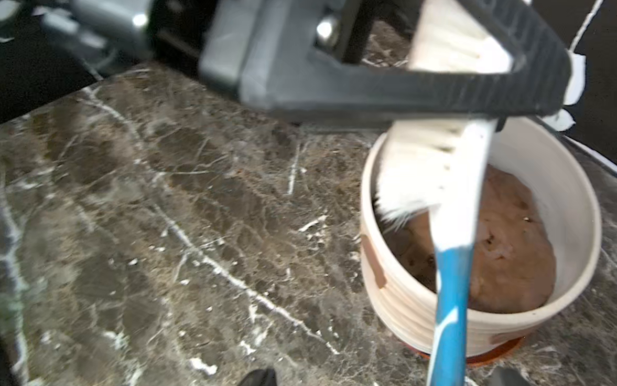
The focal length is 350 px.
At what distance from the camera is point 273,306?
16.76 inches

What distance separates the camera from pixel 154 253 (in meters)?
0.477

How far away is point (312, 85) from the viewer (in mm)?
75

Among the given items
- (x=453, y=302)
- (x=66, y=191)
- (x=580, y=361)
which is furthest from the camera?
(x=66, y=191)

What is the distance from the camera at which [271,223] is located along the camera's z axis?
0.480 metres

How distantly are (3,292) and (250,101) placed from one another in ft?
1.728

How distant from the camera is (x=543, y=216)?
32.8cm

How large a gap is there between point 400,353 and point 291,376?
11.7cm

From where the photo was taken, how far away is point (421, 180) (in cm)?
9.8

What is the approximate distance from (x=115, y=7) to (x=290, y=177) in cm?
44.7

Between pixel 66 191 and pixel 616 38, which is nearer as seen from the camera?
pixel 616 38

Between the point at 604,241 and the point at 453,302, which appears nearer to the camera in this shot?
the point at 453,302

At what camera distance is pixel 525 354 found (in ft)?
1.177

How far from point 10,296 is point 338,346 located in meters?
0.371

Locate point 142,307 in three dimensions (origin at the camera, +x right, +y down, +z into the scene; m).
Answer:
(-0.179, 0.119, 0.445)

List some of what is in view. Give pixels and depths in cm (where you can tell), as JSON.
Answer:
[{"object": "ceramic pot", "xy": [583, 206], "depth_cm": 26.6}, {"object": "brush", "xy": [449, 320], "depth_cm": 9.9}, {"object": "terracotta saucer", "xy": [497, 352]}]

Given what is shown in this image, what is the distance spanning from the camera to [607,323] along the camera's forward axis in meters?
0.359

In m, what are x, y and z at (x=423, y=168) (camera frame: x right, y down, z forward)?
(0.033, -0.007, 0.097)
